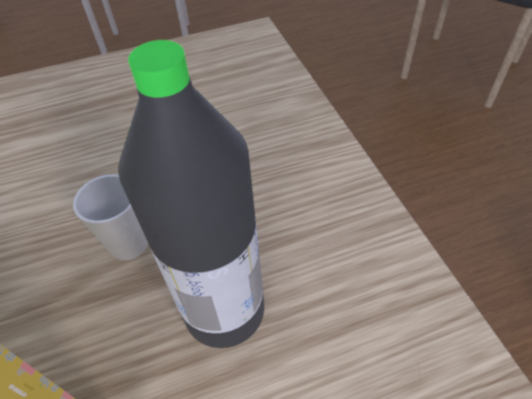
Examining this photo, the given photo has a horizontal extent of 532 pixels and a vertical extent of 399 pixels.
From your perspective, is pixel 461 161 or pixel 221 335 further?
pixel 461 161

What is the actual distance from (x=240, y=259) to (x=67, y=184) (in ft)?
1.21

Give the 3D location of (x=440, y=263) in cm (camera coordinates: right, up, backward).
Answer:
(19.9, -7.3, -50.0)

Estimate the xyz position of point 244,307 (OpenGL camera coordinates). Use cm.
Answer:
(-1.9, -9.8, -40.1)

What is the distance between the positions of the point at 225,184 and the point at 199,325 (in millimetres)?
190

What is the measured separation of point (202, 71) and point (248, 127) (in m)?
0.17

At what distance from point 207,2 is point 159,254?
250.0 centimetres

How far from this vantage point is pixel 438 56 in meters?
2.10

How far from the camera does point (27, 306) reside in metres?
0.49

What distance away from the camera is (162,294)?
491mm

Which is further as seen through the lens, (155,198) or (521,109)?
(521,109)

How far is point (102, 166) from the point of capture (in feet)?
2.03

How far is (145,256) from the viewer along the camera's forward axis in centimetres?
52.3

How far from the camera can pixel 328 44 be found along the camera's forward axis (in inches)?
86.80

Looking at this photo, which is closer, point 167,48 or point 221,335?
point 167,48

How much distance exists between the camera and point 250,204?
1.047ft

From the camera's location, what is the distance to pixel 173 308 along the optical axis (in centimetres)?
48.0
